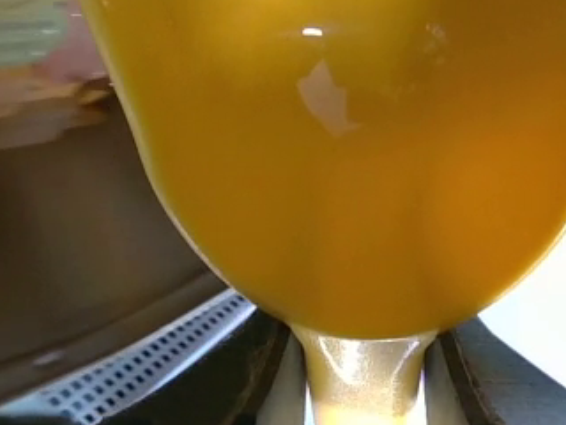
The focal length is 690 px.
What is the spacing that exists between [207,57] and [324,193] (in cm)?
2.4

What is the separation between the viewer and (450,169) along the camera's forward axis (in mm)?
90

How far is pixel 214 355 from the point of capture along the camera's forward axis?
93 millimetres

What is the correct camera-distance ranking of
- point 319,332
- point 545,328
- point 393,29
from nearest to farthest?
point 393,29
point 319,332
point 545,328

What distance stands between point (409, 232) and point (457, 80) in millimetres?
24

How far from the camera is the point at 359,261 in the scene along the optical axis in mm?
100

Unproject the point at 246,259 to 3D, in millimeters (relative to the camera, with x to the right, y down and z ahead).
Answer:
(-5, 7, 101)

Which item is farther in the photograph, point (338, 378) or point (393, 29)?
point (338, 378)

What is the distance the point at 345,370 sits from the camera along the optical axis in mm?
113

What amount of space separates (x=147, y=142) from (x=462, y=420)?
52 mm

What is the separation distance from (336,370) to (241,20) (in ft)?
0.20

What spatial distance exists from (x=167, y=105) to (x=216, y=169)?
0.01m

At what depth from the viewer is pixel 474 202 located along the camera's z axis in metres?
0.09

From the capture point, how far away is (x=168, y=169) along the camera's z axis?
0.307 feet

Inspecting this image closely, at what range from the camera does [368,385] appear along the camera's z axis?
11.6 centimetres

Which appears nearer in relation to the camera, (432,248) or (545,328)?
(432,248)

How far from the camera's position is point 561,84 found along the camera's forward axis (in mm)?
80

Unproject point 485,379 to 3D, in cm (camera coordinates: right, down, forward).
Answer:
(2.4, 2.0, 8.0)

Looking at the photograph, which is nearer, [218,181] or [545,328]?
[218,181]

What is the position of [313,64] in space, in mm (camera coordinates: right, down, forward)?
(4, -18, 84)

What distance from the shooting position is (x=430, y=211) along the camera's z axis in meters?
0.09

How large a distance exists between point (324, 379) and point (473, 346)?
0.03 meters

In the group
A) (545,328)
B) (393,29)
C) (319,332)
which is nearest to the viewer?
(393,29)
